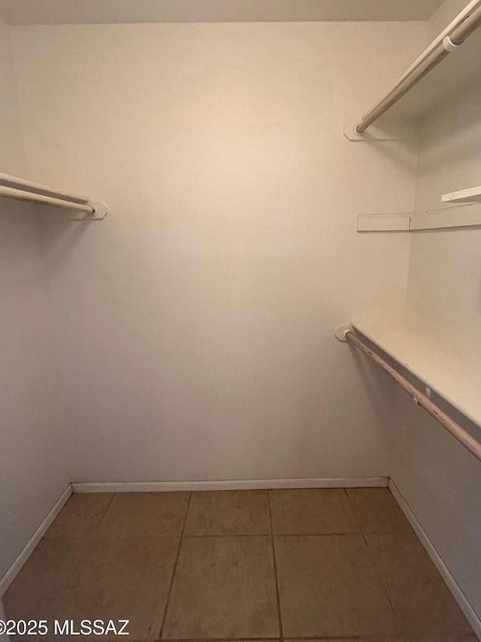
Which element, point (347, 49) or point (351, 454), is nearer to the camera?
point (347, 49)

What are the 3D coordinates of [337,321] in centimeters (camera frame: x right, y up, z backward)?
(47, 0, -176)

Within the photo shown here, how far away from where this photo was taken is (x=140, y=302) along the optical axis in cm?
175

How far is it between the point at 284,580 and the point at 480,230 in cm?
148

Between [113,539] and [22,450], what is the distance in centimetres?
57

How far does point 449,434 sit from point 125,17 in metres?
2.09

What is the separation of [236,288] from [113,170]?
2.47 feet

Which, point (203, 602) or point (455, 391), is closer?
point (455, 391)

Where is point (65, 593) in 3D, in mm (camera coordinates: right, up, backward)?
(-673, -1051, -1430)

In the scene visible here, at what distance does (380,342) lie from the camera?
1.40 meters

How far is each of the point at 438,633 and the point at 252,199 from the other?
178 centimetres

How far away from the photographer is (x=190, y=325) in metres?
1.77

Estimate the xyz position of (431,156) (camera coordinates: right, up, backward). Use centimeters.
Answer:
(79, 68, -150)

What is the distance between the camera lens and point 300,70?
5.04 feet

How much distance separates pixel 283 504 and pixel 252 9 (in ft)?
7.17

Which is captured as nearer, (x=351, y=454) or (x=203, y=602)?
(x=203, y=602)

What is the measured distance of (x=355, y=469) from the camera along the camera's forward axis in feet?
6.36

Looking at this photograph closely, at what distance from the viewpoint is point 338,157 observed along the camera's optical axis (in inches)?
63.0

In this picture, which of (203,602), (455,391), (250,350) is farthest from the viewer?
(250,350)

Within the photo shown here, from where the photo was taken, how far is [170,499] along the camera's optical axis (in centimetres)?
191

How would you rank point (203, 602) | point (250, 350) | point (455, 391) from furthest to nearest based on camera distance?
1. point (250, 350)
2. point (203, 602)
3. point (455, 391)

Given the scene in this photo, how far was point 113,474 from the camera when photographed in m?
1.95

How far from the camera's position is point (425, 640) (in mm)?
1235
